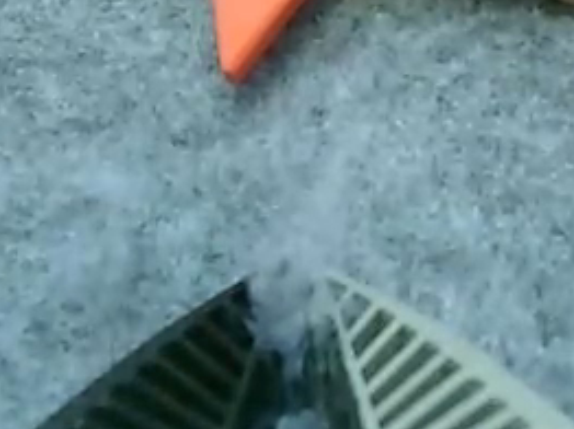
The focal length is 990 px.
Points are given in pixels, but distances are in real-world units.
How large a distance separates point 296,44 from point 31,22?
38mm

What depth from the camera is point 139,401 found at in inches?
4.11

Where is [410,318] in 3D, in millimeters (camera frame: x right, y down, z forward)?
(14, 12, 112)

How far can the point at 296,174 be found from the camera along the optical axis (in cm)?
13.5

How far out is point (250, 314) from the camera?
130mm

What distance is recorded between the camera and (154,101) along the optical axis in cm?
13.9

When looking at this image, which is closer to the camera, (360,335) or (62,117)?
(360,335)

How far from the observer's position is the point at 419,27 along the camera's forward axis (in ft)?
0.435

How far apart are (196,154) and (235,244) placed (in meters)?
0.014

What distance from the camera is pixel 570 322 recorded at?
12.9 centimetres

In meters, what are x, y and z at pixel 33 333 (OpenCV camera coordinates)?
(-0.034, 0.016, 0.140)

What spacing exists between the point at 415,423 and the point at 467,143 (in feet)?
0.154

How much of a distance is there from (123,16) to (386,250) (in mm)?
49

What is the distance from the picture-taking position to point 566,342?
12.9 cm

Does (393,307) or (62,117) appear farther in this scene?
(62,117)

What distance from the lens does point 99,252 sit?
13.9 cm

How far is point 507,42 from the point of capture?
0.429 ft

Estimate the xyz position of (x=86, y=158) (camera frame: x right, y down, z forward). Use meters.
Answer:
(-0.028, -0.008, 0.140)

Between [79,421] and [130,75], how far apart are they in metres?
0.056

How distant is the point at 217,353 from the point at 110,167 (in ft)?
0.120
